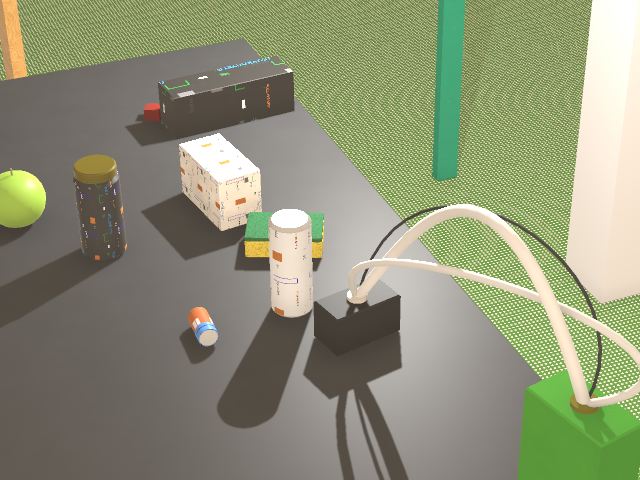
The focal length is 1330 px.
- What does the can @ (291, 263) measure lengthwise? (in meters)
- 0.14 m
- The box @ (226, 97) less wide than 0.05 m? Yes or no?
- No
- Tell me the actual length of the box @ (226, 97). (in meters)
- 0.22 m
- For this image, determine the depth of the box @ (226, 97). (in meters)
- 2.10 m
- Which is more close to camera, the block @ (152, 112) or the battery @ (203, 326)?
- The battery
